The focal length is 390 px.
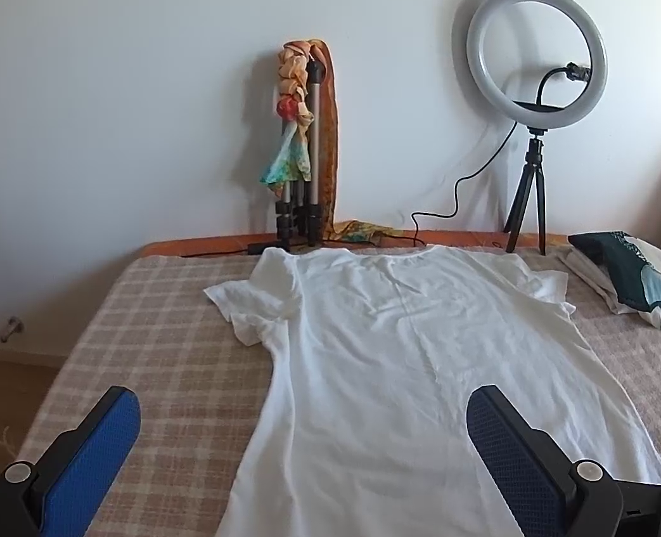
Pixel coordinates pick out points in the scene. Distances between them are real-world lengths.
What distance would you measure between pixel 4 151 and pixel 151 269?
38.0 centimetres

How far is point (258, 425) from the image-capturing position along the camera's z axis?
0.919 feet

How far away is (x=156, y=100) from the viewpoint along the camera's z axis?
0.505 meters

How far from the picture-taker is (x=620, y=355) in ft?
1.191

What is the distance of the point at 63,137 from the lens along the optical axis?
50.0 centimetres

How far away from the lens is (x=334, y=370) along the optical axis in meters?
0.355

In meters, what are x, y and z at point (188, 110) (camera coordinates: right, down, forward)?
(-0.208, -0.237, 0.522)

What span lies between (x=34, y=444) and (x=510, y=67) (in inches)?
31.05

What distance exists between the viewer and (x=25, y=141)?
1.601 ft

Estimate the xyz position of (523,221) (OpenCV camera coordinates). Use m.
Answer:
(0.347, -0.084, 0.637)

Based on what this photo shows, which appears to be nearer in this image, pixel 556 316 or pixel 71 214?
pixel 556 316

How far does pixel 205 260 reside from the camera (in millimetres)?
548

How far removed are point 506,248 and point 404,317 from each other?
11.07 inches

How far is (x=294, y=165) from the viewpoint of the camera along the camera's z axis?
1.736 feet

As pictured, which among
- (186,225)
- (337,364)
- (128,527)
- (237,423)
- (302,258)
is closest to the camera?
(128,527)

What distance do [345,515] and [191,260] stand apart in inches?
16.88

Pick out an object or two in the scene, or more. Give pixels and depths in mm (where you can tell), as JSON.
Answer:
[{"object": "wall", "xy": [122, 45], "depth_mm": 452}, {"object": "white T-shirt", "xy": [393, 394], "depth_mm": 329}, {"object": "ring light tripod", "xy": [534, 155]}]

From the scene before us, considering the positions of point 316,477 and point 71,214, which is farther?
point 71,214
